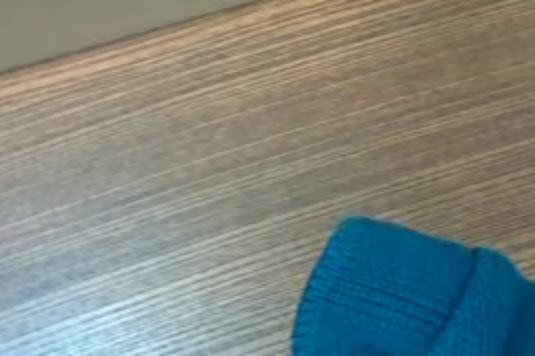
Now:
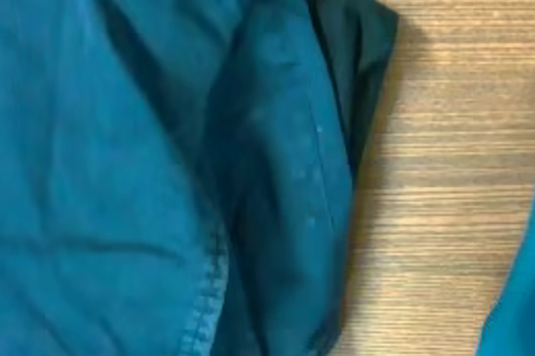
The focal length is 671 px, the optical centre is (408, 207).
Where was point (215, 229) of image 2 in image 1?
out of view
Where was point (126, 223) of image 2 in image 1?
out of view
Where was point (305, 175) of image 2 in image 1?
out of view
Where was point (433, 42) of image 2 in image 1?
out of view
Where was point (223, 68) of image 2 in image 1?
out of view
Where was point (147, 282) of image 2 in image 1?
out of view
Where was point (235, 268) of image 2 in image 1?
out of view
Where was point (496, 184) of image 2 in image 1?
out of view
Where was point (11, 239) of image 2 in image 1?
out of view
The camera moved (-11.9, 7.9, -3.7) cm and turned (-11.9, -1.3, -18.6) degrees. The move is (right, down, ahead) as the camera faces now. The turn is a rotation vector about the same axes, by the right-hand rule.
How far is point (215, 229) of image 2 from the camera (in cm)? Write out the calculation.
Match in image 1: out of view, so can't triangulate
Depth by eye ≈ 22.9 cm
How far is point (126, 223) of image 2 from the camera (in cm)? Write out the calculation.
Match in image 1: out of view, so can't triangulate
Depth by eye ≈ 22.2 cm
